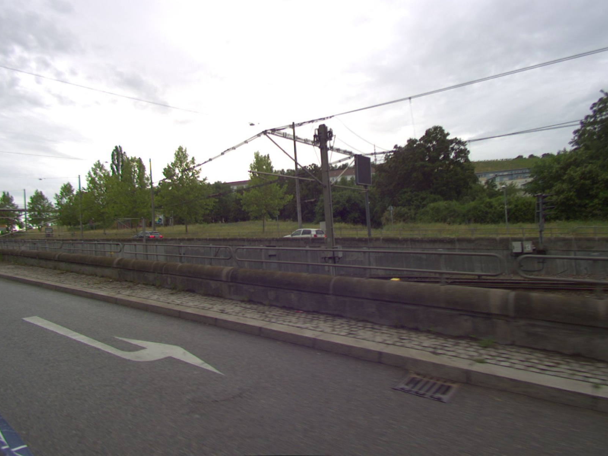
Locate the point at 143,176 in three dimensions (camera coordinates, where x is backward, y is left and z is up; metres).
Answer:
(-63.59, 27.33, 8.58)

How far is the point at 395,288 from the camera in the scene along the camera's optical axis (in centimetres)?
1717

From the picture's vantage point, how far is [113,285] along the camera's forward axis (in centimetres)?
935

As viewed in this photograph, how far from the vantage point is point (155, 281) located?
29.9 feet

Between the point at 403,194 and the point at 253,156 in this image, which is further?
the point at 403,194

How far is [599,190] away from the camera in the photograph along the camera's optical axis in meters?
35.3

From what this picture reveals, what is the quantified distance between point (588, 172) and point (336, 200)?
2968cm

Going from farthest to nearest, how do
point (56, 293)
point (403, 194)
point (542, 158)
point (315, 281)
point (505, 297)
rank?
point (403, 194) → point (542, 158) → point (315, 281) → point (505, 297) → point (56, 293)

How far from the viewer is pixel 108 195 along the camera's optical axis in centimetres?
7029

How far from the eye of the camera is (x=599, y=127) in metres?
42.7

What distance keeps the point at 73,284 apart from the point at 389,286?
12645mm

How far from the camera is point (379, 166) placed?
53.2 m

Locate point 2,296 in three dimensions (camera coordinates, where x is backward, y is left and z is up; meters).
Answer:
(-8.71, 7.15, -1.59)

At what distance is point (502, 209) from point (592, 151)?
31.9ft

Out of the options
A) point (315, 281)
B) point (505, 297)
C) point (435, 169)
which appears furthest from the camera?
point (435, 169)

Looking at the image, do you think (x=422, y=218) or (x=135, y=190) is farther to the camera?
(x=135, y=190)

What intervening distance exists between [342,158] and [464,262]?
26.7 ft

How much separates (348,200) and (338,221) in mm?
3690

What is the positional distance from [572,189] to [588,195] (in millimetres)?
1541

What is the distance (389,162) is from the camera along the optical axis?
57.2 m

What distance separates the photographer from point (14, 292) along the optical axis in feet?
31.0

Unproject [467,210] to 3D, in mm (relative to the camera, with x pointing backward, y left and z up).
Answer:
(-41959, -17764, 1882)

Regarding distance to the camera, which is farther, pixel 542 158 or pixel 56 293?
pixel 542 158
